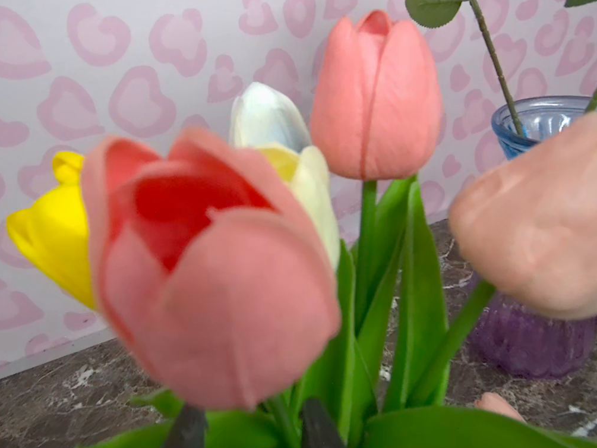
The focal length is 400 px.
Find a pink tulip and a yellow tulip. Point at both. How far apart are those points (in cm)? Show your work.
Pink tulip: at (377, 110), depth ≈ 9.9 cm
Yellow tulip: at (48, 229), depth ≈ 8.9 cm
Gap in the image plane ≈ 8.1 cm
Depth gap = 9.9 − 8.9 = 1.0 cm
Total distance = √(gap in the image plane² + depth gap²) = √(8.1² + 1.0²) = 8.2 cm
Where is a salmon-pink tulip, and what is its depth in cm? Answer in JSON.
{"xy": [575, 224], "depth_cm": 8.0}
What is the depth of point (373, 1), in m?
0.474
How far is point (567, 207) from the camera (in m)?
0.081
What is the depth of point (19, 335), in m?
0.489
